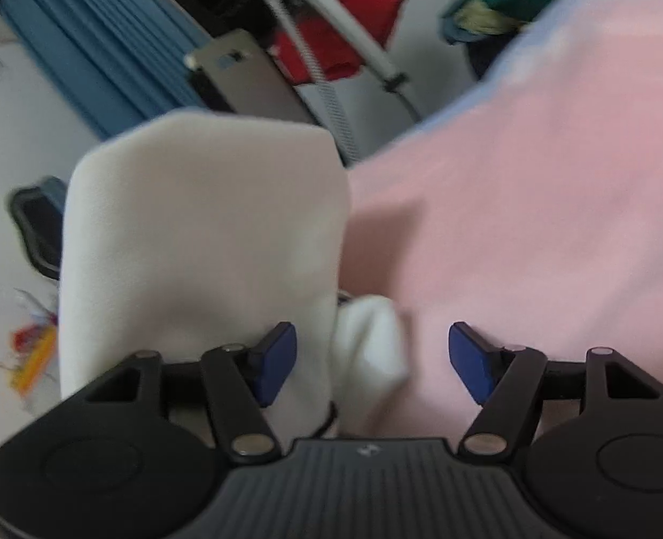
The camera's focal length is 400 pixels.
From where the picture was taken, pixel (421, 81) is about 141 cm away.
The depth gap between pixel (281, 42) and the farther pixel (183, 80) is 50 cm.
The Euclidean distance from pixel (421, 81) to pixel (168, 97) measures 117 cm.
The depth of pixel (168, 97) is 164 cm.
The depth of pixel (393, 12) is 99 cm.
